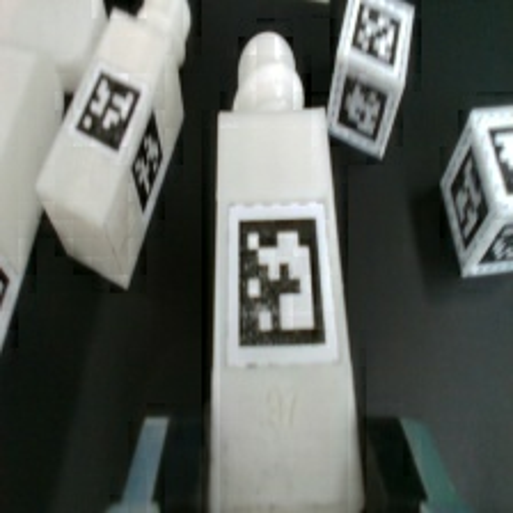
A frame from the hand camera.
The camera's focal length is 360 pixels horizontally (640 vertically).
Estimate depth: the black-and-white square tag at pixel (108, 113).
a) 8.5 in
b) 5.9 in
b)
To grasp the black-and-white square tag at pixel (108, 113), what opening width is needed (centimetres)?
1.8 cm
